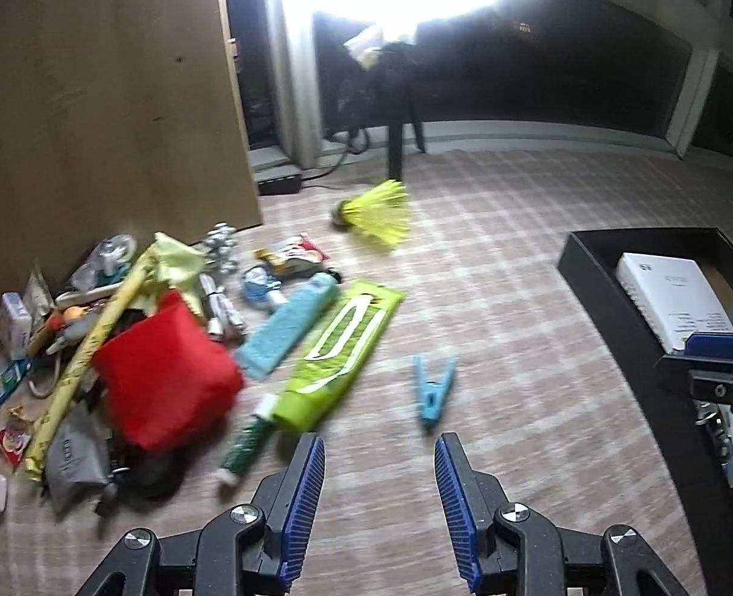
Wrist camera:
Q1. If I drew a straight line from the light-blue packet at pixel (290, 327) to the yellow shuttlecock at pixel (377, 215), how long would it be (millimeters)?
A1. 146 millimeters.

Q2. How far is the green packet at pixel (341, 357) from where the picture was taken (millimeters)?
A2. 266 millimeters.

Q3. Distance between the green packet at pixel (341, 357) and the red pouch at pixel (167, 387) please
(in millimeters)
A3. 127 millimeters.

Q4. the blue clothespin at pixel (433, 387) further than 400 millimeters from cam
A4. No.

Q5. Depth estimate for the yellow shuttlecock at pixel (377, 215), please. (in millimeters)
A5. 364 millimeters.

Q6. How do the light-blue packet at pixel (290, 327) and the red pouch at pixel (167, 387) compare, which is closer to the camera?
A6. The red pouch.

Q7. How far away does the point at (454, 172) sit from the point where this was shot (millimeters)?
A7. 474 millimeters.

